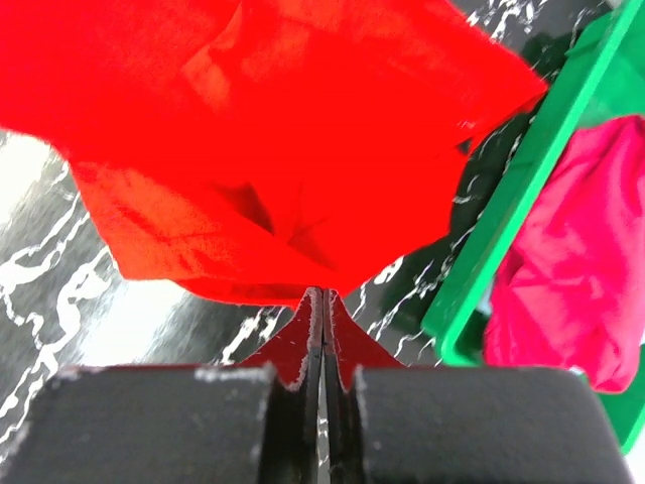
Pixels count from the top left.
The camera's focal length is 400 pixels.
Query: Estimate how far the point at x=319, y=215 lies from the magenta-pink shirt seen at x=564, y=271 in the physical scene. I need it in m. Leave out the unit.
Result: 0.196
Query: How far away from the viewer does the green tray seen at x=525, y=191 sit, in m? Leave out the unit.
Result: 0.311
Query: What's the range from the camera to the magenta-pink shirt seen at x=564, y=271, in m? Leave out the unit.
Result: 0.302
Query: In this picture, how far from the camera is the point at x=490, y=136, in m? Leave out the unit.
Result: 0.369
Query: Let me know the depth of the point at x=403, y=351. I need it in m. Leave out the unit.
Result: 0.364
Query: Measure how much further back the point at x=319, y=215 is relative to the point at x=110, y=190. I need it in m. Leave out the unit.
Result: 0.048
